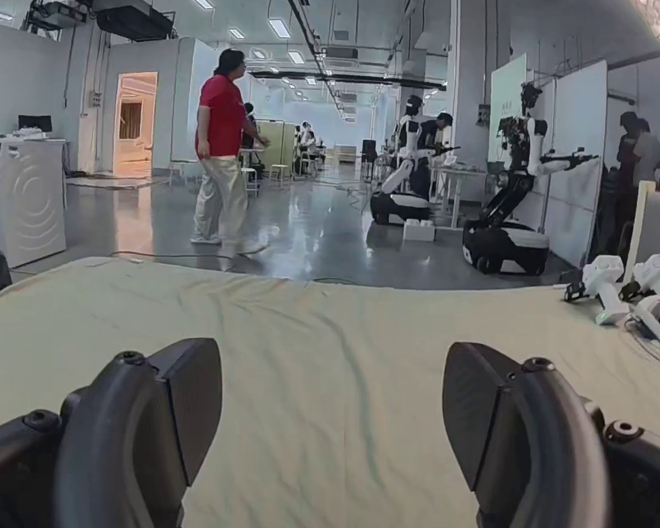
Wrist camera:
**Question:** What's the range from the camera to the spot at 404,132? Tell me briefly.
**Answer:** In camera coordinates, the spot at 404,132 has a depth of 3.78 meters.

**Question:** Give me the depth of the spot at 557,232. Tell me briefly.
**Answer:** The depth of the spot at 557,232 is 2.93 meters.

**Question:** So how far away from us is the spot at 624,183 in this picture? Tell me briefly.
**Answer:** The spot at 624,183 lies at roughly 2.73 meters from the camera.

